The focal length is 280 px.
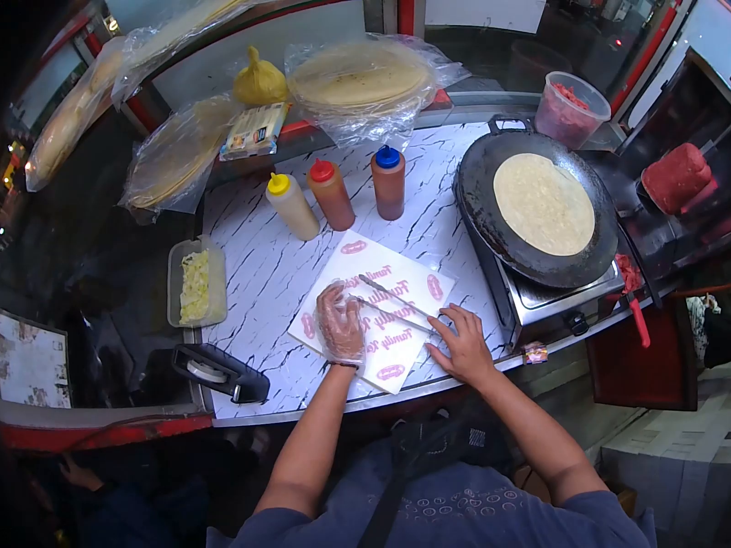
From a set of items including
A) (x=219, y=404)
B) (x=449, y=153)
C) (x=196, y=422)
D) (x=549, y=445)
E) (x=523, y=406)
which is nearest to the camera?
(x=549, y=445)

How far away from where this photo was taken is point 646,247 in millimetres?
469

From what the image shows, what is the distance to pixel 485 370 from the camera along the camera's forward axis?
0.44 metres

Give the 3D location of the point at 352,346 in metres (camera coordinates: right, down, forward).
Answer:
(-0.023, 0.123, 0.466)

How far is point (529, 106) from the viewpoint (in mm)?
646

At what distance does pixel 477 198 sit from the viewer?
0.43 meters

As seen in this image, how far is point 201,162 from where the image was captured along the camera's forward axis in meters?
0.38

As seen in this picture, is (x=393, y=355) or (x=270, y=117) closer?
(x=270, y=117)

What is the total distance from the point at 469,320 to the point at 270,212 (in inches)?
20.19

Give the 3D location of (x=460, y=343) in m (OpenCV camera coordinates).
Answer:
(0.160, 0.118, 0.449)

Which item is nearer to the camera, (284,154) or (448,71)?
(448,71)

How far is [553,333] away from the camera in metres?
0.43

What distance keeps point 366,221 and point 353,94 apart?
1.002ft

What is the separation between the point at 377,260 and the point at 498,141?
0.35 meters

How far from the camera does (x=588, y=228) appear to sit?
1.300ft

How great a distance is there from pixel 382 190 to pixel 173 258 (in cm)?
52.1

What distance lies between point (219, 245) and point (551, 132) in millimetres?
951

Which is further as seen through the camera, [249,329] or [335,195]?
[249,329]

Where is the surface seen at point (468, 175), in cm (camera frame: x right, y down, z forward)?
(17.2, -17.2, 43.9)

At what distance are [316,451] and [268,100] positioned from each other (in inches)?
23.16

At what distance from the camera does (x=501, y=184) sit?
44.0 cm

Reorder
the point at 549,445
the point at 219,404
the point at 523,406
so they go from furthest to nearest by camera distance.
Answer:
the point at 219,404, the point at 523,406, the point at 549,445

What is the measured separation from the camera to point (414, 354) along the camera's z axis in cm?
51.0
